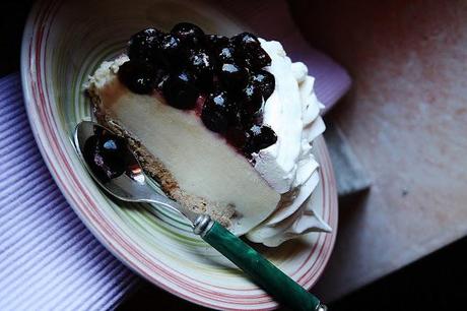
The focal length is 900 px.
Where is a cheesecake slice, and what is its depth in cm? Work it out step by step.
Pixel: (217, 126)
Edges: (128, 51), (329, 228)
Size in the image = sqrt((329 - 128)^2 + (228 - 51)^2) = 268 px
Physical size ≈ 12.0 cm
Distance = focal length * physical size / size in the image = 900 * 12.0 / 268 = 40.3 cm
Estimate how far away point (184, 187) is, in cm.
42.3
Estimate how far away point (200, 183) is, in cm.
41.9
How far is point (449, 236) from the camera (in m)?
0.507
